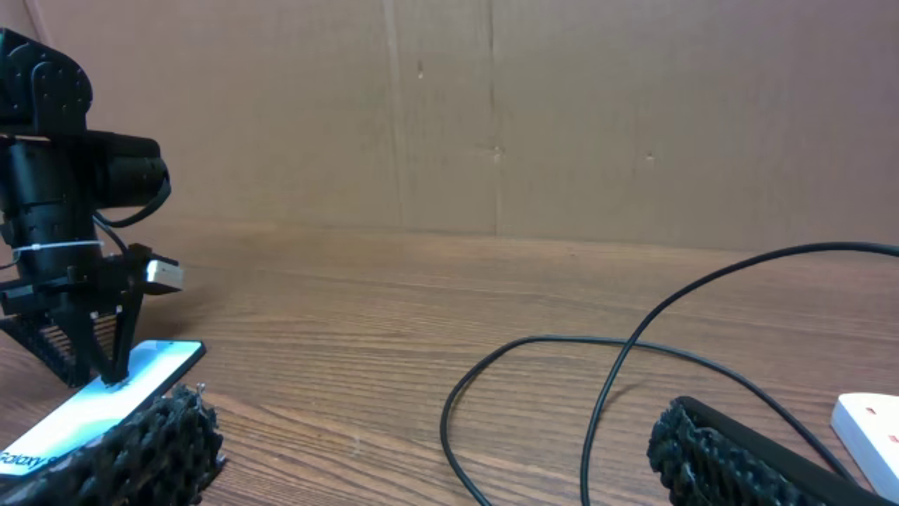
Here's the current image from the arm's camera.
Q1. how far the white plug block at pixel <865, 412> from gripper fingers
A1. Around 0.335 meters, I'd say.

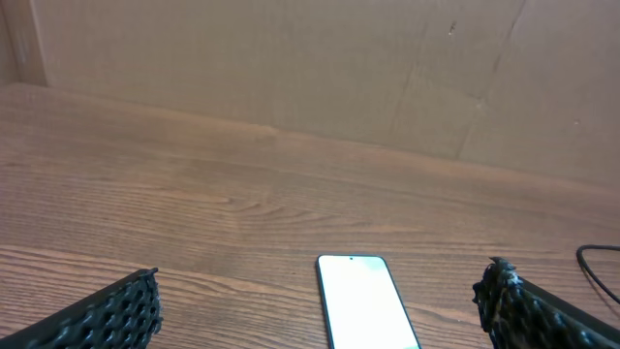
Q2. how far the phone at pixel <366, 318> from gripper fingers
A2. Around 0.206 meters, I'd say.

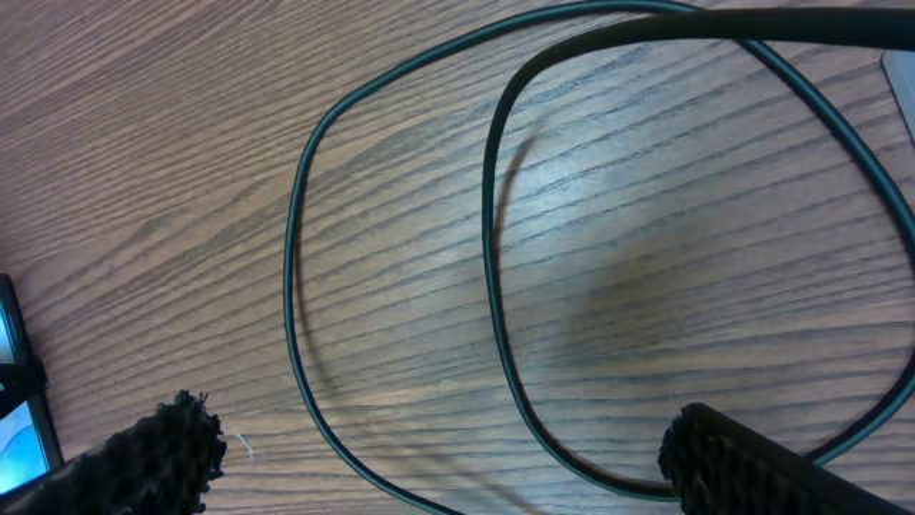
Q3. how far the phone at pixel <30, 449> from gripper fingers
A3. Around 0.354 meters, I'd say.

